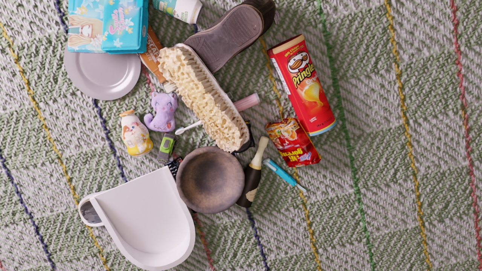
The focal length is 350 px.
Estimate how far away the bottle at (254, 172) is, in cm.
85.5
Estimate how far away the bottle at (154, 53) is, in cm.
77.9
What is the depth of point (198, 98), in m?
0.732
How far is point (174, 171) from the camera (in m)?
0.871
